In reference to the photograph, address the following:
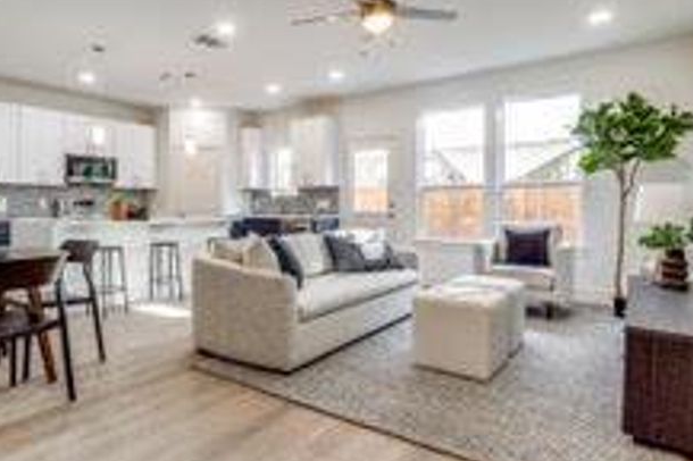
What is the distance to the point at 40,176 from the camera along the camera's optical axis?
641 cm

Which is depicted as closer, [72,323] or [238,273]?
[238,273]

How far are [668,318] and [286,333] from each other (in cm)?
208

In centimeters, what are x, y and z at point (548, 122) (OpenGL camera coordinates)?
(235, 129, -648)

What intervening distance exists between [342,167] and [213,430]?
18.7 ft

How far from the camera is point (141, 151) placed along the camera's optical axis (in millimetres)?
7774

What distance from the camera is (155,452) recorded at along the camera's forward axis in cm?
240

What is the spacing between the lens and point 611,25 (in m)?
5.16

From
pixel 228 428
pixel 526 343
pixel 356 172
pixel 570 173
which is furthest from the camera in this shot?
pixel 356 172

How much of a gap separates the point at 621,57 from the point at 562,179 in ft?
4.65

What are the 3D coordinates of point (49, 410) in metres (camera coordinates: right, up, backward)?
(-1.64, -1.00, -2.78)

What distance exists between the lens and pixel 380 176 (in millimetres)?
7723

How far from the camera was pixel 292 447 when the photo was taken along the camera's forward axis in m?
2.52

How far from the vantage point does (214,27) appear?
4747 millimetres

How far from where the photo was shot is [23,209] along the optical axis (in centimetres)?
661

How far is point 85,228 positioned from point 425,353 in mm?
3617

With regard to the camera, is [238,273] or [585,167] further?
[585,167]

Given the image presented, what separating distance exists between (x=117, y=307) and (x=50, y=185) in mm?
2436

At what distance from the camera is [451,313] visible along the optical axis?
11.6 ft

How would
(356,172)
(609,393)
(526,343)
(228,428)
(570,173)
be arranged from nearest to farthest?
(228,428), (609,393), (526,343), (570,173), (356,172)

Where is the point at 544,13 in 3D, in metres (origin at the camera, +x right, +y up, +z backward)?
(1.70, 1.89, -4.73)

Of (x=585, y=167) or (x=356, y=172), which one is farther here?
(x=356, y=172)

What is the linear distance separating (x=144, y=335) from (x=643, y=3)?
5.05 meters
